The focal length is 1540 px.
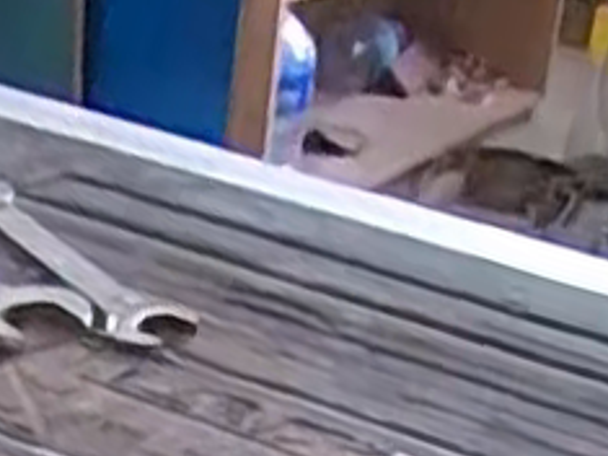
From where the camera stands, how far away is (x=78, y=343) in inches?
26.75

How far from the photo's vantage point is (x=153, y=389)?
0.651 metres

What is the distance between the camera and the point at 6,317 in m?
0.681

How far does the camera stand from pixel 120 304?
28.00 inches

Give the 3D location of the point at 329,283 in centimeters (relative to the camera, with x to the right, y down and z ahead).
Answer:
(1.3, 2.8, 77.1)

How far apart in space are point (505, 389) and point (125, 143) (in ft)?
1.117

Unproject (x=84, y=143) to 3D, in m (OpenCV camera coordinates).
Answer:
(-0.130, -0.049, 0.928)

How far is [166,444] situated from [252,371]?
80 mm

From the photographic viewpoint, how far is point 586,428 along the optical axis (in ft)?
2.164

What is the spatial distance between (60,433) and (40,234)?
0.642 feet

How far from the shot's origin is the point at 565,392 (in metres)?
0.687

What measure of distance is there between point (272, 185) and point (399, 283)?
0.147 meters

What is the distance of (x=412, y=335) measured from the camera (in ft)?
2.392

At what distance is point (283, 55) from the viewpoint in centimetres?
255.8

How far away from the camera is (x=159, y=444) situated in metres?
0.609

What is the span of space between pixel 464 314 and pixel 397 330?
0.129 ft

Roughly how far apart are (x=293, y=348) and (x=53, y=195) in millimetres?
210

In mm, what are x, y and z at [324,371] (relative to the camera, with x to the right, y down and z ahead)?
(9, 64, 685)
